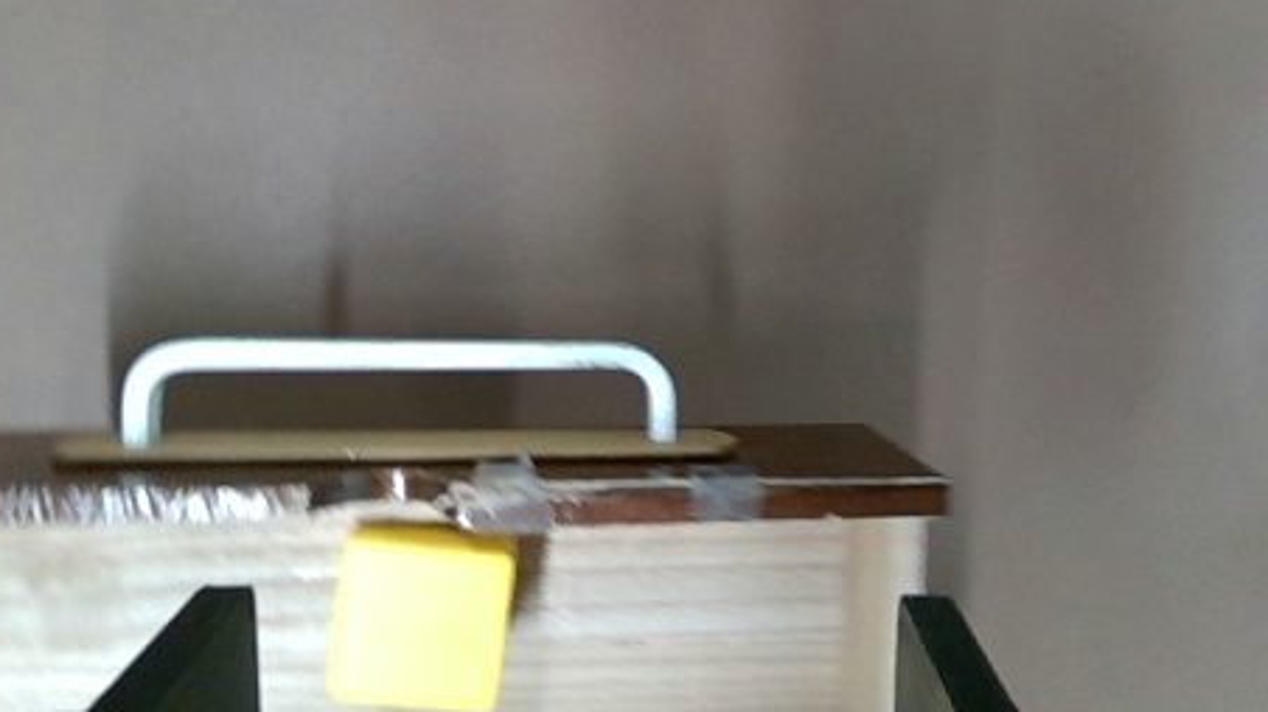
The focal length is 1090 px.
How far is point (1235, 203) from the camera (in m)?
0.524
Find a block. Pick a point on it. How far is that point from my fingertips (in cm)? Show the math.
Where the fingertips would meet: pixel (580, 619), depth ≈ 16.4 cm
Block: pixel (422, 618), depth ≈ 32.0 cm
Ahead = object depth − fingertip depth = 32.0 − 16.4 = 15.6 cm
Right of the fingertips ≈ -5.7 cm
Down from the fingertips ≈ 5.9 cm
Straight-line distance = √(ahead² + right² + down²) = √(15.6² + (-5.7)² + 5.9²) = 17.6 cm
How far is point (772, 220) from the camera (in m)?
0.496
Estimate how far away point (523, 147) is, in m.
0.480
